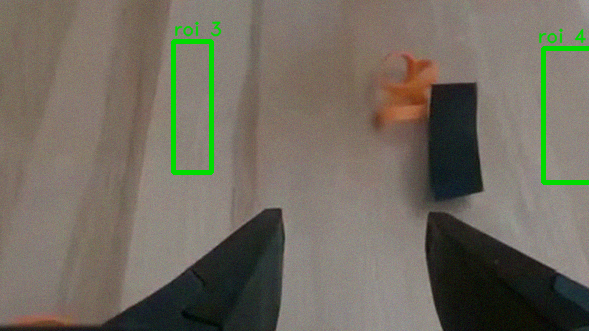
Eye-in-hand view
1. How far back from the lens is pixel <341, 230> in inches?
7.6
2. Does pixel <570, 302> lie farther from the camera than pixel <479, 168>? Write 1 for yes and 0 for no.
0
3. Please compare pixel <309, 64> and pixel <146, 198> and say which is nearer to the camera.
pixel <146, 198>
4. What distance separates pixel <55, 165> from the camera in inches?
7.8
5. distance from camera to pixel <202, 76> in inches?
8.8
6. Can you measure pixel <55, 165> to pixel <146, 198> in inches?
1.6
